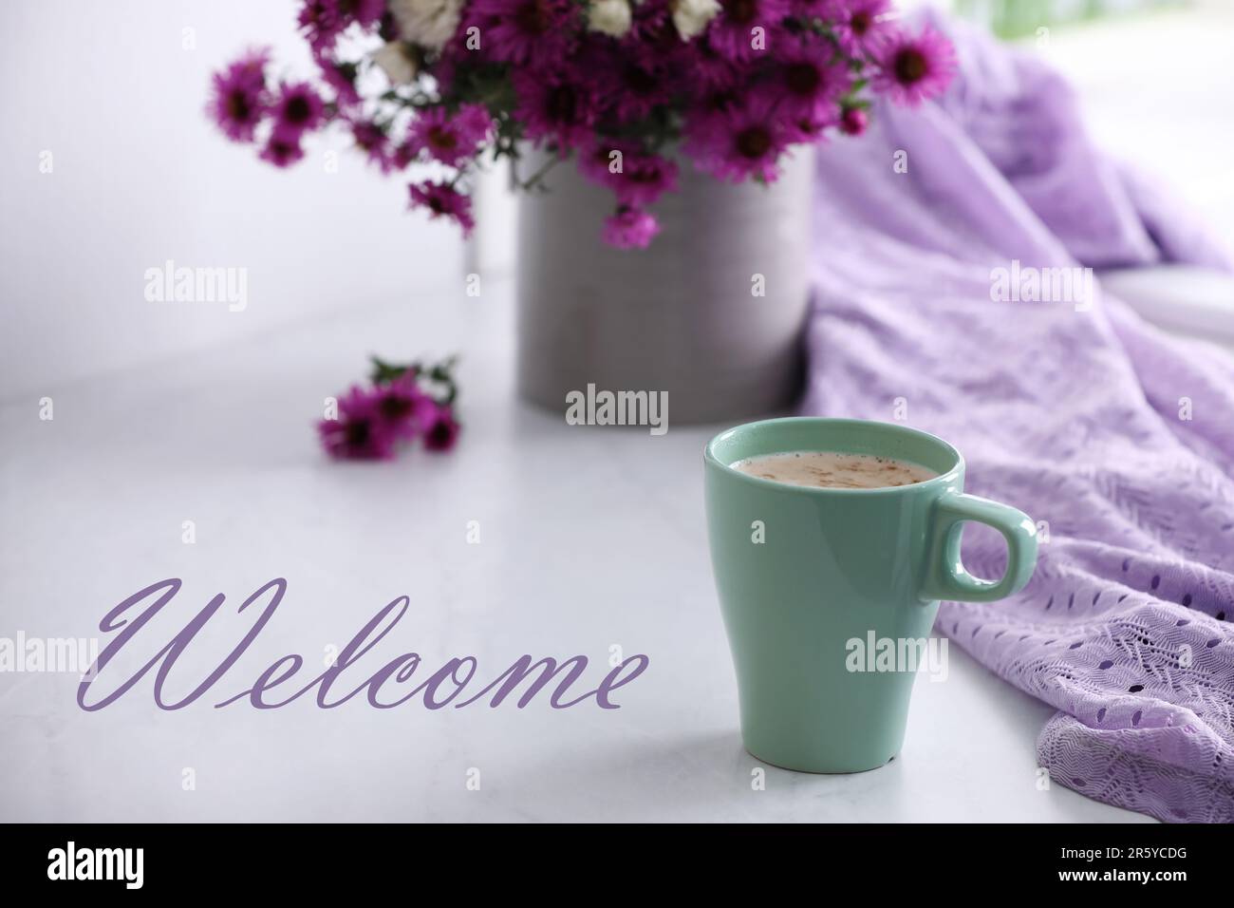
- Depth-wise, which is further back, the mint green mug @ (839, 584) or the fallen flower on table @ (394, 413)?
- The fallen flower on table
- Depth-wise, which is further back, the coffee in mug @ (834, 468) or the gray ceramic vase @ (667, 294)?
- The gray ceramic vase
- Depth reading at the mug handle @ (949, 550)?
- 732 mm
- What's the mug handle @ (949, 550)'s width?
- 38 mm
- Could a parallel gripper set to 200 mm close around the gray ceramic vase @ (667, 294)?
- Yes
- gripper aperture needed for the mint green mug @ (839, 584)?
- 103 mm
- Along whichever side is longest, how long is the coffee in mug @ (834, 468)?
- 71 mm
